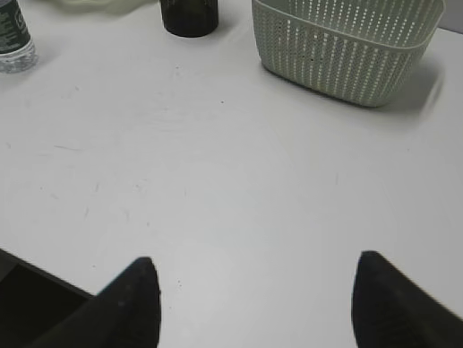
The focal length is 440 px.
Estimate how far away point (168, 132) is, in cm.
48.3
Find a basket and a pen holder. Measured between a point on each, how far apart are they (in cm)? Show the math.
Basket: at (347, 44), depth ≈ 45.7 cm
Pen holder: at (188, 14), depth ≈ 57.8 cm
Gap across the image ≈ 20.1 cm
Depth gap = 57.8 - 45.7 = 12.1 cm
Total distance = √(gap across the image² + depth gap²) = √(20.1² + 12.1²) = 23.5 cm
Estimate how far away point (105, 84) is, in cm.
52.8
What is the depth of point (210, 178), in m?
0.44
